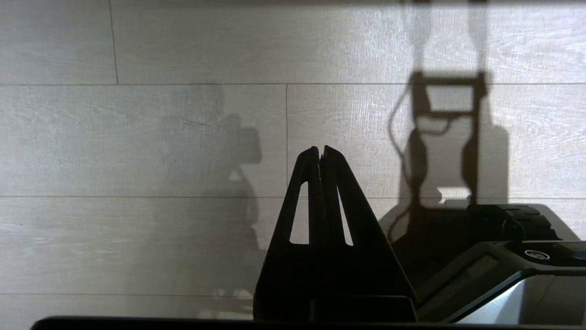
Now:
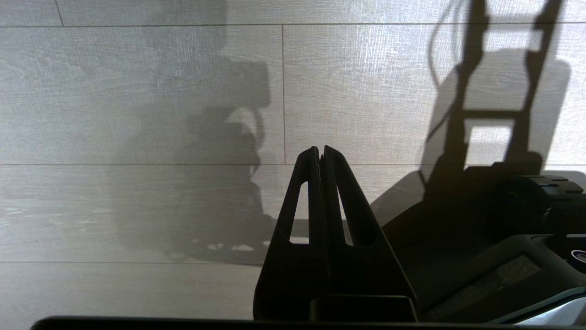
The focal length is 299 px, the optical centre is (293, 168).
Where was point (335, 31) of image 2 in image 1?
[327, 89]
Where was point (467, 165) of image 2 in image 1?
[444, 198]
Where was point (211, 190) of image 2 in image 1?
[221, 221]
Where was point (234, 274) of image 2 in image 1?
[236, 308]
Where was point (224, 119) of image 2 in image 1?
[237, 158]
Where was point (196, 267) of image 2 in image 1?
[200, 300]
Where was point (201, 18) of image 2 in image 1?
[224, 79]
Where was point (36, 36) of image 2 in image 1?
[96, 92]
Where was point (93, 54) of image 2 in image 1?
[137, 105]
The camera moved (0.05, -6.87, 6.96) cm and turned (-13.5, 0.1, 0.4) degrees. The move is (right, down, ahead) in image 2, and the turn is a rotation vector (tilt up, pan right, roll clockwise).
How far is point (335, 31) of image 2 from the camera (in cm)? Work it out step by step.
Match in image 1: (327, 89)
Lens distortion: small
Without the rotation = (327, 89) rotated by (13.5, -0.1, -0.4) degrees = (329, 7)
Parallax in y = 7 - 31 = -24 px
Pixels from centre = 7 - 168 = -161 px
Depth = (focal length * move down - pixels from centre * move ahead) / parallax = (299 * (-6.87) - (-161) * 6.96) / (-24) = (-2054.13 - (-1120.56)) / (-24) = -933.57 / (-24) = 38.9 cm
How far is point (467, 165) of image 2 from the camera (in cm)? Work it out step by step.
Match in image 1: (444, 198)
Lens distortion: small
Without the rotation = (444, 198) rotated by (13.5, -0.1, -0.4) degrees = (444, 126)
Parallax in y = 126 - 165 = -39 px
Pixels from centre = 126 - 168 = -42 px
Depth = (focal length * move down - pixels from centre * move ahead) / parallax = (299 * (-6.87) - (-42) * 6.96) / (-39) = (-2054.13 - (-292.32)) / (-39) = -1761.81 / (-39) = 45.2 cm
